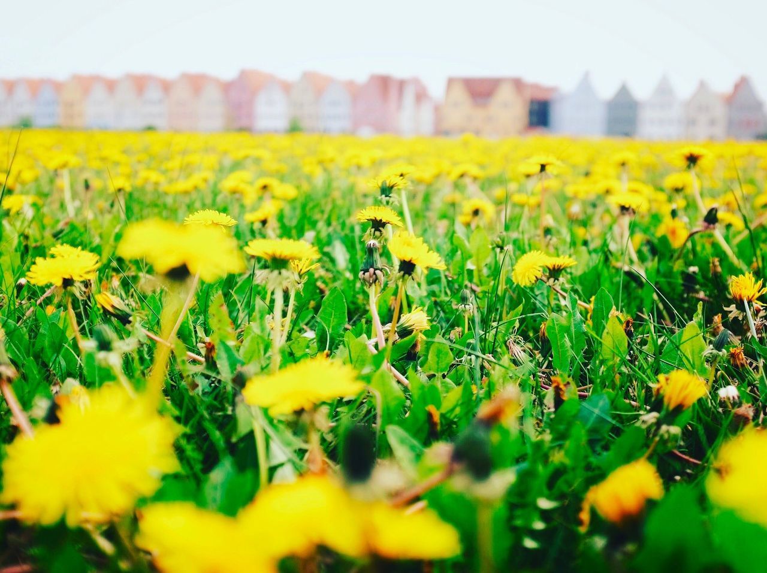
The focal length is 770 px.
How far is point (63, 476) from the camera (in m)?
0.246
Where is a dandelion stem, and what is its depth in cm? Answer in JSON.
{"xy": [166, 348], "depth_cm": 25.3}
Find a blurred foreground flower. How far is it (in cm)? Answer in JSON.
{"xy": [182, 249], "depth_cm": 25.2}
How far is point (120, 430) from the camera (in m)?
0.247
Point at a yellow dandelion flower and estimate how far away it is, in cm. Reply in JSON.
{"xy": [306, 517], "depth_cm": 24.5}
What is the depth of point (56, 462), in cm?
24.7
